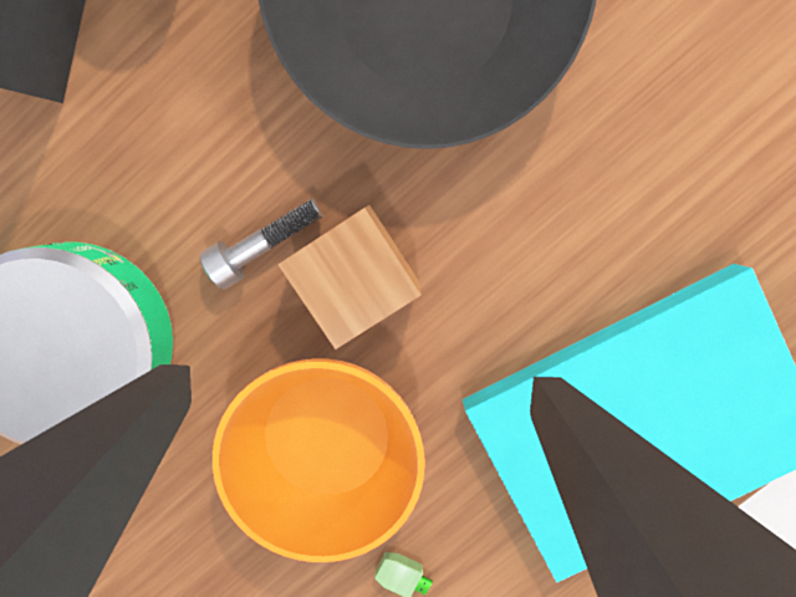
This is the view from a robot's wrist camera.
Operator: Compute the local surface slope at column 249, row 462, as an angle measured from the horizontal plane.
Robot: 59 degrees.
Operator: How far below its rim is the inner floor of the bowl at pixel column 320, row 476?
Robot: 0.03 m.
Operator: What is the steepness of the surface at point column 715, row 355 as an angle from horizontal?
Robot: 0 degrees.
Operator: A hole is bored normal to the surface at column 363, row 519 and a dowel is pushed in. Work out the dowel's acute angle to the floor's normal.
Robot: 66 degrees.
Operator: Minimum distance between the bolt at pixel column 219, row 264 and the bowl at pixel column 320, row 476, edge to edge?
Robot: 0.04 m.
